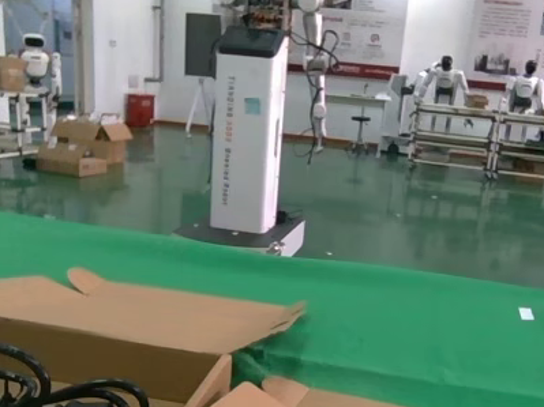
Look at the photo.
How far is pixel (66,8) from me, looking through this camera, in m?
6.417 m
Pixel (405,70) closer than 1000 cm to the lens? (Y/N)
Y
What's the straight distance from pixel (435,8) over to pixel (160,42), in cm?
356.5 cm
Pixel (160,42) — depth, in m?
7.375 m
